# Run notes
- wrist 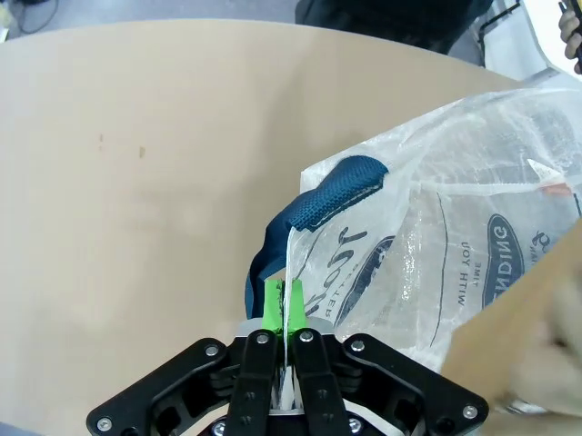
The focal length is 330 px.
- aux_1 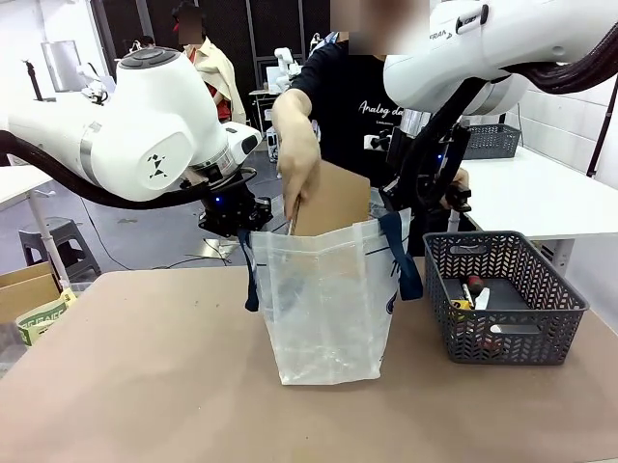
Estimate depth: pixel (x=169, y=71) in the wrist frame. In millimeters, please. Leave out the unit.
363
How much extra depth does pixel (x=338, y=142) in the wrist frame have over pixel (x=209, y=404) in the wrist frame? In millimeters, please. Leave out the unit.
309
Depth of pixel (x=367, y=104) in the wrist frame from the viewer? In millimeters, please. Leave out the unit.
415
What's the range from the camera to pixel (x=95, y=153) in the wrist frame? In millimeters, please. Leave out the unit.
345
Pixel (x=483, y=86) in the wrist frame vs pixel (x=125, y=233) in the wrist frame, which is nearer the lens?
pixel (x=125, y=233) in the wrist frame
